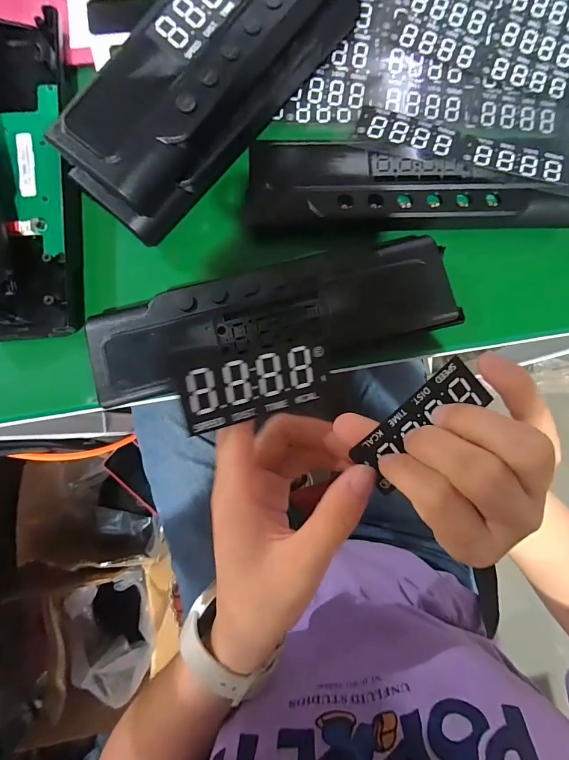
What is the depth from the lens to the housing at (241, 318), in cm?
25.6
